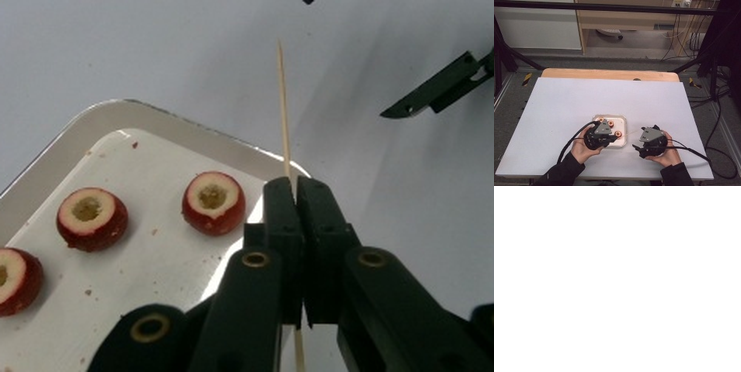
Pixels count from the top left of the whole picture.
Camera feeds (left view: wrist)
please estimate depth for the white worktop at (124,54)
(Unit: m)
0.245
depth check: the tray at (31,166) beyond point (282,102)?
No
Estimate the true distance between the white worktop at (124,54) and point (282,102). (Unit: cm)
12.4
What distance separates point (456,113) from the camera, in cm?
20.6
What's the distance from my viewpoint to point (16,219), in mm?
175
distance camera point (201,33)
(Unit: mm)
254
